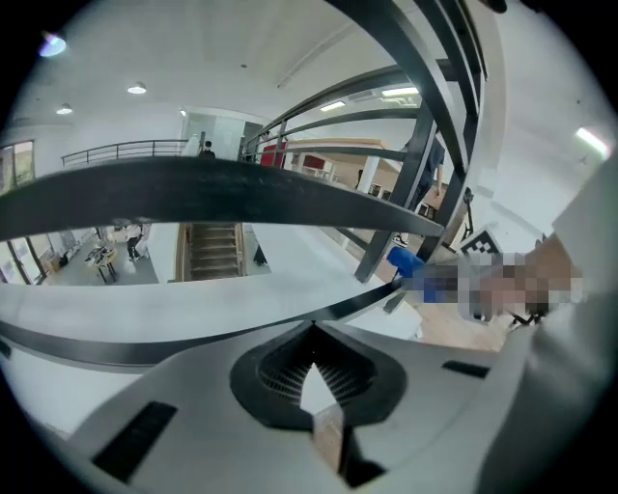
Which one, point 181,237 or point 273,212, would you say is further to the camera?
point 181,237

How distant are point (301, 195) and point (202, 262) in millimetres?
3963

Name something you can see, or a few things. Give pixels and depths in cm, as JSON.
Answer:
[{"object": "staircase", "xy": [210, 250], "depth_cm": 329.7}]

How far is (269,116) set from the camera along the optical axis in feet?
13.835

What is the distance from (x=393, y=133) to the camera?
3.546m

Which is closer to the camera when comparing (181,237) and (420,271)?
(420,271)

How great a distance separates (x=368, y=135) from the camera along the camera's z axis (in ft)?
14.076

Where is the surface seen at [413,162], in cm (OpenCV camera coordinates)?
(32.1, -26.8, 36.2)

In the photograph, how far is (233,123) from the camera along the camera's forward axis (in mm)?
4846

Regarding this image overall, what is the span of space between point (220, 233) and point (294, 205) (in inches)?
167.44

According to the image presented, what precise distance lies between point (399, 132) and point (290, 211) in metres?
5.526

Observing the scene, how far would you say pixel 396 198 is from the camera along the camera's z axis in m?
0.430

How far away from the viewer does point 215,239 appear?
11.371 ft

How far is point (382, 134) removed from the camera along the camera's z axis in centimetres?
384.8

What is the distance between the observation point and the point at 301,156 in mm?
1751

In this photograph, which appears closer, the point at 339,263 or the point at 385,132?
the point at 339,263

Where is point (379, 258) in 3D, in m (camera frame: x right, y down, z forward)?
(0.253, 0.038, 0.513)

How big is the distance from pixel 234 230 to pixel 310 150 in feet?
12.142
